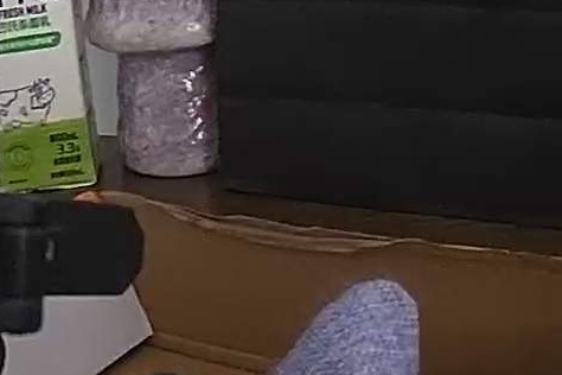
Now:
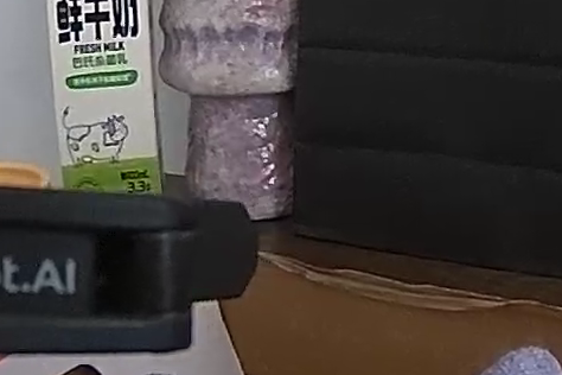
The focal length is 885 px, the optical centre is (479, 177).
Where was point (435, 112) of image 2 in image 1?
[352, 57]
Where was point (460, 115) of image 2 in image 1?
[377, 59]
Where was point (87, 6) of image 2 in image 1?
out of view
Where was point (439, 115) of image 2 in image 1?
[356, 60]
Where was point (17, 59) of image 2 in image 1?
out of view
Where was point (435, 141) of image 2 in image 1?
[353, 87]
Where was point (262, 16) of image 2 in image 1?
out of view
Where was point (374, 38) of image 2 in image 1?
out of view
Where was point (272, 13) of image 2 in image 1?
out of view
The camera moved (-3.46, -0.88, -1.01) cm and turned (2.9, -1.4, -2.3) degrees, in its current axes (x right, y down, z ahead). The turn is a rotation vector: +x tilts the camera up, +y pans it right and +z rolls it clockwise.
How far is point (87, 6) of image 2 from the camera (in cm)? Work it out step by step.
Match in image 1: out of view, so can't triangulate
Estimated depth ≈ 54.6 cm
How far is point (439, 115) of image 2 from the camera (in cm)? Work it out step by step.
Match in image 1: (356, 60)
Lens distortion: small
With the camera's turn undone = (356, 60) rotated by (-2.9, 1.4, 2.3) degrees = (382, 101)
Shift in x = 382 − 439 = -57 px
Pixels from centre = 382 − 479 = -97 px
Depth = (focal length × move right − pixels from centre × move ahead) / shift = (885 × (-3.46) − (-97) × (-1.01)) / (-57) = (-3062.1 − 97.97) / (-57) = -3160.07 / (-57) = 55.4 cm
